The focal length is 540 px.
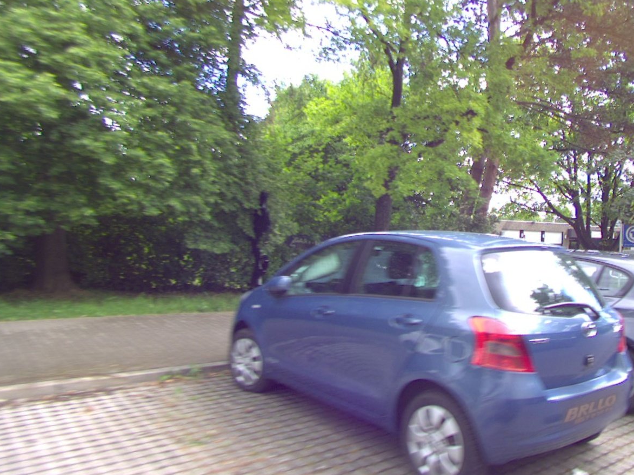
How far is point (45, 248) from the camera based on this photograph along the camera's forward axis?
39.8 feet

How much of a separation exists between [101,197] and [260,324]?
19.8 feet

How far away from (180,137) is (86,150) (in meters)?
1.53

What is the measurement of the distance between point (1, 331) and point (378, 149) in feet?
24.9

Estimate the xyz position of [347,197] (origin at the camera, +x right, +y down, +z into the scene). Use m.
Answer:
(0.96, -1.15, 16.11)

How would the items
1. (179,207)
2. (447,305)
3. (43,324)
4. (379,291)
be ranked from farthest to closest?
(179,207), (43,324), (379,291), (447,305)

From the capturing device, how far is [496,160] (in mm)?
17012

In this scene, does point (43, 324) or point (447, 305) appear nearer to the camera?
point (447, 305)

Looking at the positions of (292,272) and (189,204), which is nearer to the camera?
(292,272)

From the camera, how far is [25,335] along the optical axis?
6760 mm

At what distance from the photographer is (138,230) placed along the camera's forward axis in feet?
46.4

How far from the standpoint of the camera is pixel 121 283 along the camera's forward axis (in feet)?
46.1

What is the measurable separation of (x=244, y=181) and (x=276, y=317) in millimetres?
7551

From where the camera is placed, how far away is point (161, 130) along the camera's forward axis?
338 inches

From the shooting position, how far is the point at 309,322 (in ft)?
13.6

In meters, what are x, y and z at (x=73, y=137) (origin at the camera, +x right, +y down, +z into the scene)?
(-3.37, -1.35, 8.10)

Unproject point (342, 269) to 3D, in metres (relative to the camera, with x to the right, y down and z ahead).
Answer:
(0.20, 0.23, 4.09)

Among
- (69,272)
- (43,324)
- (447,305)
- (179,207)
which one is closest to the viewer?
(447,305)

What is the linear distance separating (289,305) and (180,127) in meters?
5.58

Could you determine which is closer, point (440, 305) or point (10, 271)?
point (440, 305)

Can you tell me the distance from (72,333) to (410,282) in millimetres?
4742

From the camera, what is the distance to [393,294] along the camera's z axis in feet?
11.5

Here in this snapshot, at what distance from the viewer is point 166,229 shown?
14.1 meters
